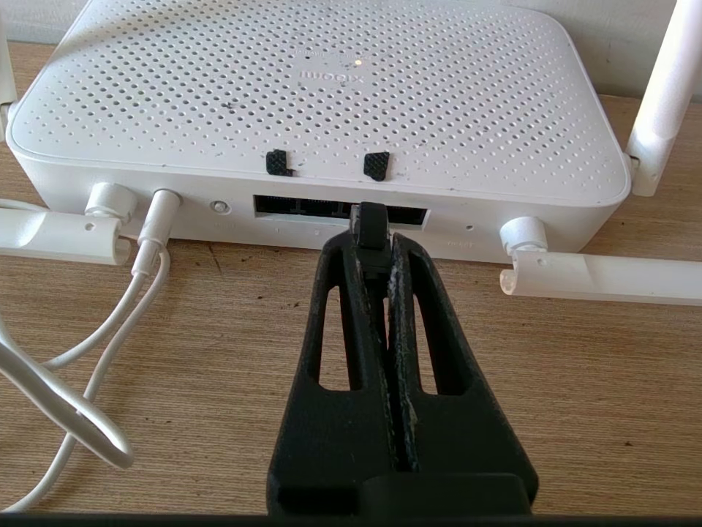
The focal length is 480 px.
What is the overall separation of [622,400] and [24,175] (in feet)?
0.79

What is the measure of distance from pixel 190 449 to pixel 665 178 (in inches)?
9.08

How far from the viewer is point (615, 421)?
153 millimetres

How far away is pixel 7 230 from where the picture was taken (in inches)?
5.44

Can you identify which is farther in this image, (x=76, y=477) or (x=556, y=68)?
(x=556, y=68)

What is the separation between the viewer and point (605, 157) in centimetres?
16.9

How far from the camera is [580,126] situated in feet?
0.58

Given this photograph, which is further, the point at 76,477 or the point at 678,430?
the point at 678,430

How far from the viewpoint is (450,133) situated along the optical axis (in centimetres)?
16.8

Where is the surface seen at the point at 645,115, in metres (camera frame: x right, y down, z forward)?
(0.108, -0.055, 0.178)

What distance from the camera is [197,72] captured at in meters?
0.17

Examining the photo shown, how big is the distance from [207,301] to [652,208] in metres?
0.19

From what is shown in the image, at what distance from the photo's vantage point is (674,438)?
15.1 centimetres

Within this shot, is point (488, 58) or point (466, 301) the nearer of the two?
point (466, 301)

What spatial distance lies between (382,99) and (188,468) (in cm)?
13.8

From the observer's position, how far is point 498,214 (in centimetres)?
16.2

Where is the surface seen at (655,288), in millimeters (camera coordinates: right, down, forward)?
(98, 8, 155)
